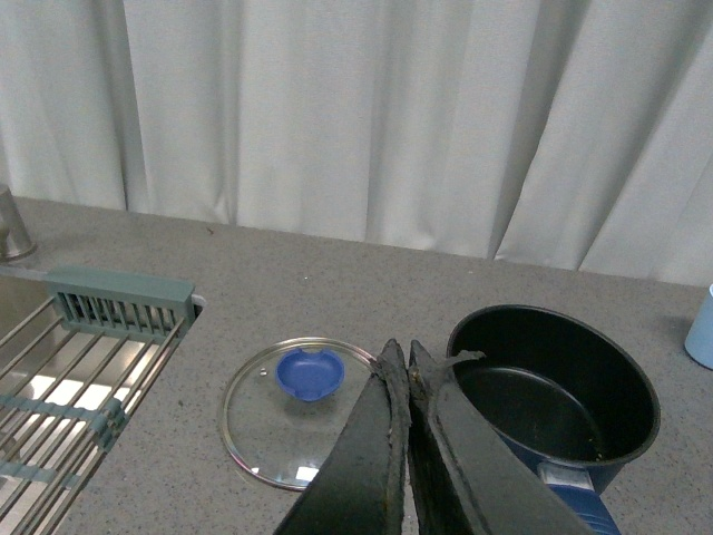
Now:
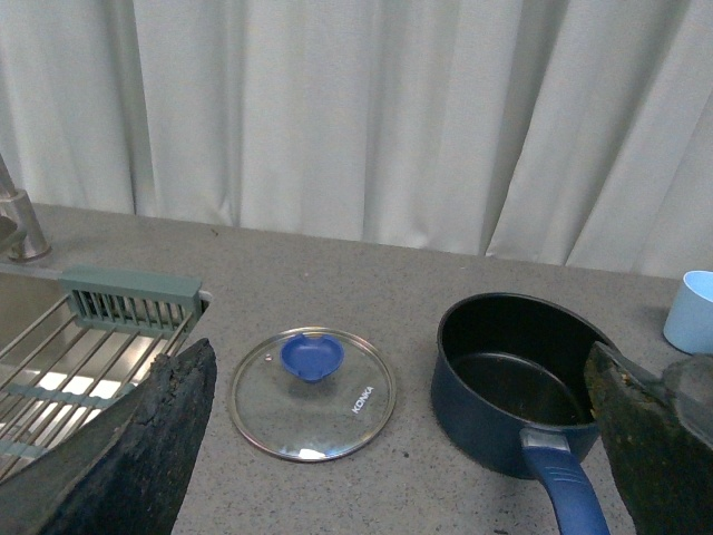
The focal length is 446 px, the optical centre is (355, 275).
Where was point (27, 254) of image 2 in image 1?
[10, 253]
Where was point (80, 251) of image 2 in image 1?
[68, 250]
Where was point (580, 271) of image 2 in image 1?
[595, 277]
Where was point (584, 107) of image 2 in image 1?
[605, 103]
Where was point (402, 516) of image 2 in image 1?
out of view
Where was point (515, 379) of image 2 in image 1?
[528, 397]
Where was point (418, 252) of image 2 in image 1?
[424, 254]
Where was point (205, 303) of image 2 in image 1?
[198, 308]
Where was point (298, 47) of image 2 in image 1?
[298, 35]
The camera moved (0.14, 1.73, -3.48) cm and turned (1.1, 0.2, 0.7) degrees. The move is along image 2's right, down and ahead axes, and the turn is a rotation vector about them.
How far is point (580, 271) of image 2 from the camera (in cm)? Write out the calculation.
In image 1: (595, 277)
Lens distortion: small
Without the rotation = (595, 277) rotated by (-1.1, -0.2, -0.7) degrees = (593, 283)
Disparity in x = 593 − 580 = 13 px
Pixels from centre = 593 − 355 = 238 px
Depth = (focal length × move right − pixels from centre × move ahead) ÷ disparity = (446 × 0.14 − 238 × (-3.48)) ÷ 13 = (62.44 − (-828.24)) ÷ 13 = 890.68 ÷ 13 = 68.5 cm
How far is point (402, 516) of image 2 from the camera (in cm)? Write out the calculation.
In image 1: out of view, so can't triangulate
Depth by eye ≈ 35.3 cm
